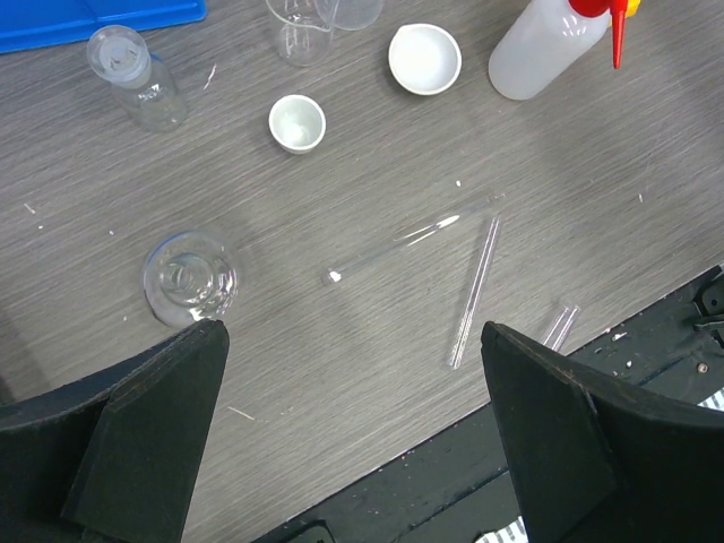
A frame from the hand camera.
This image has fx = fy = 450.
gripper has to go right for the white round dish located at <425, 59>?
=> yes
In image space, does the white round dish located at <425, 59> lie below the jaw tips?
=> no
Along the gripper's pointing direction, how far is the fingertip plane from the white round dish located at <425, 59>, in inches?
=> 12.6
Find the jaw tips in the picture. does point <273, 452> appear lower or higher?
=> lower
